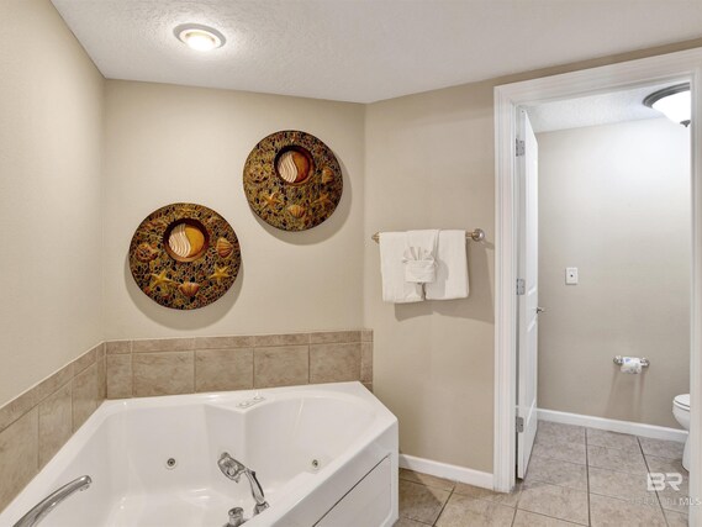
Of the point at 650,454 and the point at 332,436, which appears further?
the point at 650,454

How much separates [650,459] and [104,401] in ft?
10.5

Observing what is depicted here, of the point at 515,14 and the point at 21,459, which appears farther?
the point at 515,14

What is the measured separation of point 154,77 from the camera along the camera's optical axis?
2.13 metres

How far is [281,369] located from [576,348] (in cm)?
224

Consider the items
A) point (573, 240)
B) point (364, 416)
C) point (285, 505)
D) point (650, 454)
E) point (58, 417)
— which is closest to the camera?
point (285, 505)

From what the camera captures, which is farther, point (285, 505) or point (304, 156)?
point (304, 156)

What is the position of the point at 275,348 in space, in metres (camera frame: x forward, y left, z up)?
(2.38, 0.43, -0.49)

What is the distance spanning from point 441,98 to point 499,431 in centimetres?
185

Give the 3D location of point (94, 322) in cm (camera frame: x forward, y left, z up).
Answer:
(201, 127, -29)

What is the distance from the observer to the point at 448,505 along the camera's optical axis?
6.93ft

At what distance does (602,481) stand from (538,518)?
0.62 m

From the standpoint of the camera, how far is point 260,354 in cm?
236

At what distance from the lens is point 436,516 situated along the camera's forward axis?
6.63 ft

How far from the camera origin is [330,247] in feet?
8.20

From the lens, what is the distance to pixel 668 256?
2.96m

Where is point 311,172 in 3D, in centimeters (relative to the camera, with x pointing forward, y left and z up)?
(242, 23, 53)

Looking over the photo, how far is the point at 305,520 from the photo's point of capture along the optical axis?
4.38ft

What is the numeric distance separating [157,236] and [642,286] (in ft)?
10.5

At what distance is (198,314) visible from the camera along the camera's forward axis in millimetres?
2262

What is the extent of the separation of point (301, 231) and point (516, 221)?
3.87 ft

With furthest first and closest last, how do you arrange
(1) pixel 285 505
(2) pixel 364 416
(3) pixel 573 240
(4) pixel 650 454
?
(3) pixel 573 240
(4) pixel 650 454
(2) pixel 364 416
(1) pixel 285 505

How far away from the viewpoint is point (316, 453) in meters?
2.14
